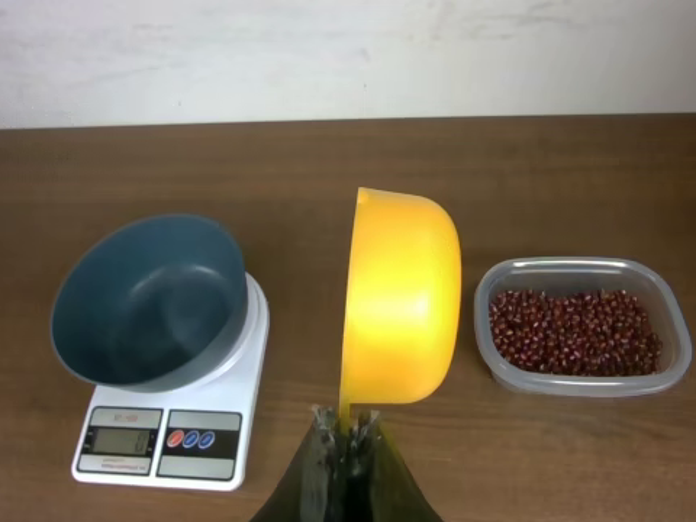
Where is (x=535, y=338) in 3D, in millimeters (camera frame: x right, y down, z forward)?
(162, 67, 402)

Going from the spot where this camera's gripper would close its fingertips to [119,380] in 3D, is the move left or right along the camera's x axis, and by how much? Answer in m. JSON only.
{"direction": "left", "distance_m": 0.198}

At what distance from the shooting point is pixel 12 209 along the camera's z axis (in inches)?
24.61

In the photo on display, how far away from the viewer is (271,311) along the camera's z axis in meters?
0.497

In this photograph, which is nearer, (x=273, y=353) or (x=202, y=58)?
(x=273, y=353)

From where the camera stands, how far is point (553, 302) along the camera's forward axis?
425 millimetres

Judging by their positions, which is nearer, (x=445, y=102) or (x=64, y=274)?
(x=64, y=274)

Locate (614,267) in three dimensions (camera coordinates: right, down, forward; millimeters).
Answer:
(232, 6, 405)

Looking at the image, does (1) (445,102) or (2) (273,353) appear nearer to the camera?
(2) (273,353)

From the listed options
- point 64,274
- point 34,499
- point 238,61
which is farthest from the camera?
point 238,61

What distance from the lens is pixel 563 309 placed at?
1.385 ft

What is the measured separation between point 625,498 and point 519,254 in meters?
0.243

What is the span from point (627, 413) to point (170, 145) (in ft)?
2.086

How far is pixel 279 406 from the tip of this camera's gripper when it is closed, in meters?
0.363

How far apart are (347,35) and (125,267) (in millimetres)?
367

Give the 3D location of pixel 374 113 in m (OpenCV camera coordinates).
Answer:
(0.038, -0.205, 0.656)

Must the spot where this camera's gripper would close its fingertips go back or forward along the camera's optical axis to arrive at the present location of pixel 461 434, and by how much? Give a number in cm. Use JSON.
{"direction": "forward", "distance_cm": 31.3}

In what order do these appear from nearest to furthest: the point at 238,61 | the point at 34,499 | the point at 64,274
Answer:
the point at 34,499 → the point at 64,274 → the point at 238,61

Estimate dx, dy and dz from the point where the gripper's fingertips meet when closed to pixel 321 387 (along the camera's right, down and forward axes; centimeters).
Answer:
(-2.6, 8.5, 35.0)

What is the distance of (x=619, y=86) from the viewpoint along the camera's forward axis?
586 mm

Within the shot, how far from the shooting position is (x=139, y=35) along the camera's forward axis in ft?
1.922

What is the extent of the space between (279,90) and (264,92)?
2.0 cm

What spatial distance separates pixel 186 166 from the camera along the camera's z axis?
25.28 inches

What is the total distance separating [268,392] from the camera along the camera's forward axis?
44.7 cm

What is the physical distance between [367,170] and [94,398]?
1.291ft

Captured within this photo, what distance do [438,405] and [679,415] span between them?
0.205 meters

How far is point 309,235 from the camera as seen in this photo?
1.809 feet
